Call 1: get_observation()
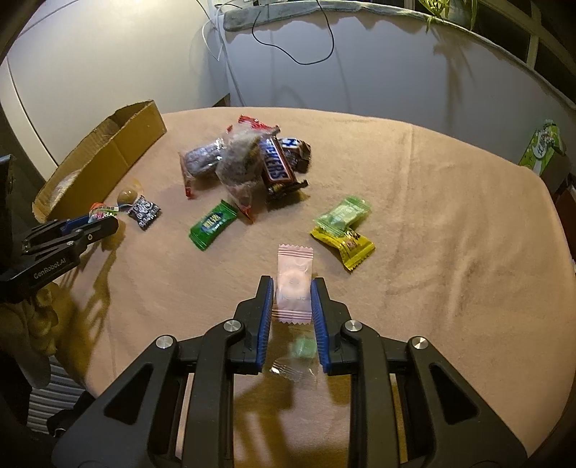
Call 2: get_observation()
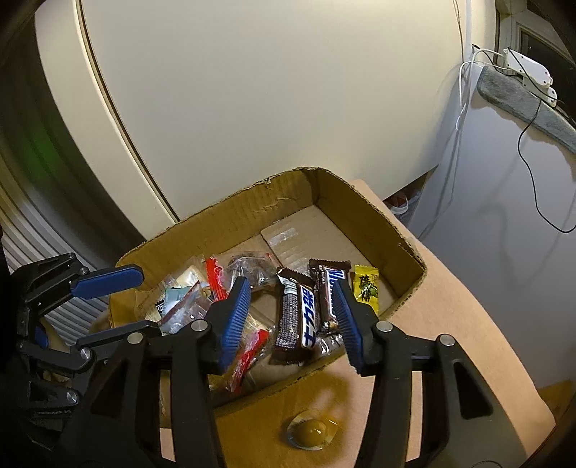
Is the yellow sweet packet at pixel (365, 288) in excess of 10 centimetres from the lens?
yes
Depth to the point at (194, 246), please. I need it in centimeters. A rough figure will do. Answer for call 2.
approximately 22 centimetres
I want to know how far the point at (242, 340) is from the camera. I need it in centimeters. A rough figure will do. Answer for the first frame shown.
approximately 7 centimetres
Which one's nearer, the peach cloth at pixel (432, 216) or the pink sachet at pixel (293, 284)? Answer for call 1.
the pink sachet
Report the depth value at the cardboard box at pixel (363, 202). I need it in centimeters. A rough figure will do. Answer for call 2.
approximately 19 centimetres
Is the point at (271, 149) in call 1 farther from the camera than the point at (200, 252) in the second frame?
no
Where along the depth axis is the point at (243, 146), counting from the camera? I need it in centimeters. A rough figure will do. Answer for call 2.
approximately 21 centimetres
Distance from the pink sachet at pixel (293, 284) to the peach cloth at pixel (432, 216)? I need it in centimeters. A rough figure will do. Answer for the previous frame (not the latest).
approximately 14 centimetres
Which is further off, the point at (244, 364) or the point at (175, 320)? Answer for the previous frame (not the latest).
the point at (175, 320)
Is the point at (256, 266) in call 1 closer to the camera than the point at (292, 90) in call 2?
yes
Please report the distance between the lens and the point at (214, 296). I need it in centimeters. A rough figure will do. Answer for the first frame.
approximately 15 centimetres
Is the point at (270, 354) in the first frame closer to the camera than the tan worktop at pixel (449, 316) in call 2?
yes
